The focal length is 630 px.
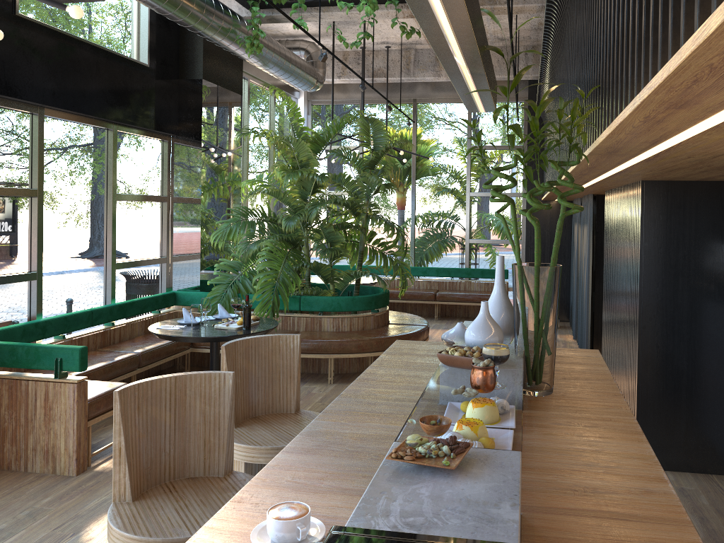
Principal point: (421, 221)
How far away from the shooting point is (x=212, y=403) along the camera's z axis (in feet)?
8.25

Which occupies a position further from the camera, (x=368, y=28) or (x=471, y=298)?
(x=471, y=298)

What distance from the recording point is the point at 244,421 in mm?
3151

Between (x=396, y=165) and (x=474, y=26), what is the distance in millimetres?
9283

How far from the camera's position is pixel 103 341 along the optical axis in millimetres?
5942

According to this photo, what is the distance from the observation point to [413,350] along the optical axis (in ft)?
10.8

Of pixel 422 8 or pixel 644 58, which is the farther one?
pixel 422 8

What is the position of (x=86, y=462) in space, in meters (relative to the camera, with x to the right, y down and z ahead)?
(-2.26, 1.62, 4.23)

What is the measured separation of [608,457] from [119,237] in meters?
5.89

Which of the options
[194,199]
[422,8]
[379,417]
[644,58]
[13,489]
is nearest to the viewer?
[644,58]

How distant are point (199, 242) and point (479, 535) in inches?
262

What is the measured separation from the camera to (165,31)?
6.95m

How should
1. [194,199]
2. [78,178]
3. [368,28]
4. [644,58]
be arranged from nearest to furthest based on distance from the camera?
[644,58], [78,178], [194,199], [368,28]

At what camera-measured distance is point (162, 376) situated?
2453 mm

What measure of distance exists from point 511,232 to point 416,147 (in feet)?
7.36

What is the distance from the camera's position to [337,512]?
1.50 meters

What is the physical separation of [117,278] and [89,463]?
8.32 feet

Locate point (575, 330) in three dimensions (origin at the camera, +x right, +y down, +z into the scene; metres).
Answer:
(2.19, 1.56, 8.96)

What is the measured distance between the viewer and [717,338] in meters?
4.32

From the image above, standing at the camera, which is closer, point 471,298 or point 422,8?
point 422,8

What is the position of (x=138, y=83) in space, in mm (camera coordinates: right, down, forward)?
(-2929, -1426, 6477)

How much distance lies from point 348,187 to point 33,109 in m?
3.50

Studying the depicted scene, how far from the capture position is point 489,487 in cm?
131
